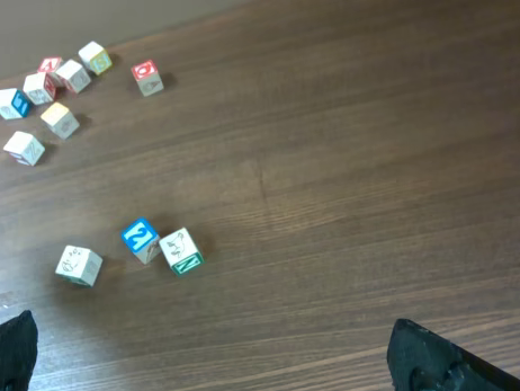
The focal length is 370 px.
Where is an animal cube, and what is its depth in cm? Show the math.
Location: (182, 254)
Edge pixels: (171, 235), (190, 269)
Apparent span = √((190 - 171)² + (269 - 235)²) = 39 px
True span ≈ 3.9 cm
Distance from the camera = focal length × true span / apparent span = 370 × 3.9 / 39 = 37.0 cm
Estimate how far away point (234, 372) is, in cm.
31.2
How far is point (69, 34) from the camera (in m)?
0.553
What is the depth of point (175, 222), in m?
0.395
